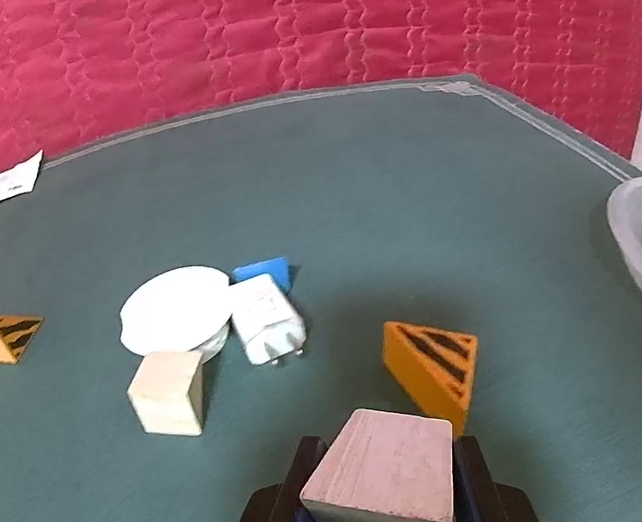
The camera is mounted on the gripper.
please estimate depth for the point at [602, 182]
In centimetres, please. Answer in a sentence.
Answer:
The distance between the lens and the point at [602, 182] is 36.9 cm.
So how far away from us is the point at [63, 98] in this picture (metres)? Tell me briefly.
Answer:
The point at [63, 98] is at a depth of 0.546 m.
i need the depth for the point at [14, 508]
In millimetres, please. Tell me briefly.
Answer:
The point at [14, 508] is at a depth of 167 mm.
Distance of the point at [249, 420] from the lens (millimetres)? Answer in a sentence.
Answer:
Seen from the camera, the point at [249, 420] lies at a depth of 201 mm.
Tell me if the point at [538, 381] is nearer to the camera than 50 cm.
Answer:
Yep.
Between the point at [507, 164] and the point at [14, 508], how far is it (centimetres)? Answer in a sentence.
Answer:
The vector from the point at [14, 508] to the point at [507, 164] has a length of 44.5 cm.
